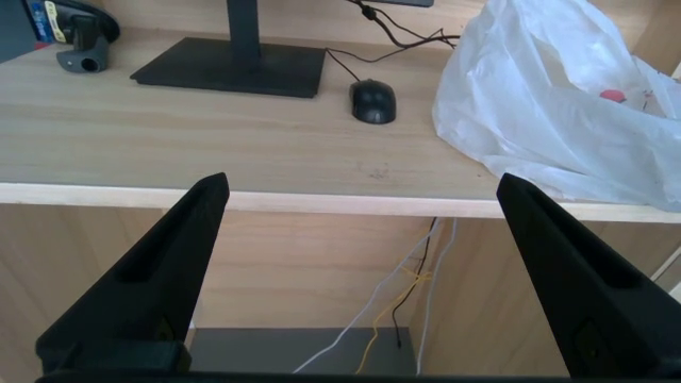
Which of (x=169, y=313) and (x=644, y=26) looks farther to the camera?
(x=644, y=26)

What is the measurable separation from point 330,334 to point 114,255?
743mm

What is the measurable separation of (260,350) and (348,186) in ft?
3.41

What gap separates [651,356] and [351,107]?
0.38 m

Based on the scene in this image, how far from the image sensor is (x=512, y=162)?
316 mm

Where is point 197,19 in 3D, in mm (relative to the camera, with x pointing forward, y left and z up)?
(636, 267, 329)

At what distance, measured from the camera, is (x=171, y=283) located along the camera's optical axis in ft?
0.28

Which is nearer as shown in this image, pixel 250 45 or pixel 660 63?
pixel 250 45

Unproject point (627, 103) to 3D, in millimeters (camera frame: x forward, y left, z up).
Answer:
(447, -368, 122)

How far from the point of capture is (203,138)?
1.110ft

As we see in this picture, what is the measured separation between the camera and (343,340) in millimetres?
1185

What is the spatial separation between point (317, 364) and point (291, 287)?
27.3 centimetres

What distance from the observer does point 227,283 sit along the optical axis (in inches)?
42.56

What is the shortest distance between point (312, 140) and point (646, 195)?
280 mm

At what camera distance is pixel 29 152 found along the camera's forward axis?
292 mm

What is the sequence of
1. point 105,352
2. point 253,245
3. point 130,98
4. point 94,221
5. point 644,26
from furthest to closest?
1. point 253,245
2. point 644,26
3. point 94,221
4. point 130,98
5. point 105,352

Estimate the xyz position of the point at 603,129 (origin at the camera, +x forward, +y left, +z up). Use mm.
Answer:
(266, -201, 53)

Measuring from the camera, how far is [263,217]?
3.042ft

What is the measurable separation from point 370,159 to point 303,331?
3.321 ft

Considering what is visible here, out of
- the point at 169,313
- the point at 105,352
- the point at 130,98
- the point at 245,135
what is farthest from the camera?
the point at 130,98

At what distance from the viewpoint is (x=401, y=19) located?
2.208ft

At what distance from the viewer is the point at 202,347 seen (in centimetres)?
114.6

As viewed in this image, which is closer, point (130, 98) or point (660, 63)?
point (130, 98)
